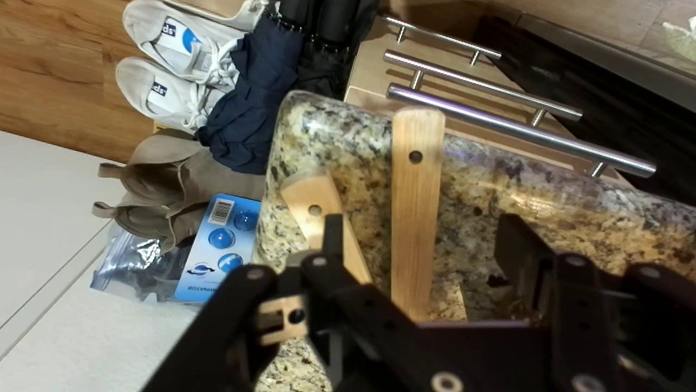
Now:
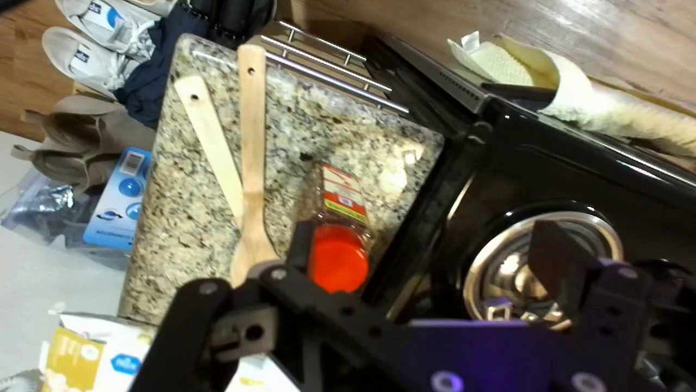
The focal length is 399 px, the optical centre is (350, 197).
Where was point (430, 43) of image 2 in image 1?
[567, 16]
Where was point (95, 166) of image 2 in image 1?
[182, 220]
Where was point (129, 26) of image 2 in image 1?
[208, 50]
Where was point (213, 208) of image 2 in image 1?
hidden
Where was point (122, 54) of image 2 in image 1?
[202, 85]
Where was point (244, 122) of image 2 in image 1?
[398, 237]
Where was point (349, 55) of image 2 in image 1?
[477, 52]
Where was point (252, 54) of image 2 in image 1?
[418, 126]
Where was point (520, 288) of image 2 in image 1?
out of view
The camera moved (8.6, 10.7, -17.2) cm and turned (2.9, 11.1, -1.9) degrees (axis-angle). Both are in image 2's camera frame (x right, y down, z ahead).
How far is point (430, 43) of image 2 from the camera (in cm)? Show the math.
In image 1: (567, 16)
Lens distortion: small
With the camera's turn undone = (567, 16) rotated by (-2.9, -11.1, 1.9) degrees = (477, 58)
Disparity in x = 477 - 430 = 47 px
Pixels from centre = 477 - 350 = 127 px
Depth = (focal length * move right - pixels from centre * move ahead) / disparity = (399 * 8.6 - 127 * (-17.2)) / 47 = (3431.4 - (-2184.4)) / 47 = 5615.8 / 47 = 119.5 cm
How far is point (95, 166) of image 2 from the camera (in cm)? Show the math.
In image 1: (182, 220)
Lens distortion: small
With the camera's turn undone = (182, 220) rotated by (-2.9, -11.1, 1.9) degrees = (79, 236)
Disparity in y = 236 - 166 = 70 px
Pixels from centre = 236 - 197 = 39 px
Depth = (focal length * move down - pixels from centre * move ahead) / disparity = (399 * 10.7 - 39 * (-17.2)) / 70 = (4269.3 - (-670.8)) / 70 = 4940.1 / 70 = 70.6 cm
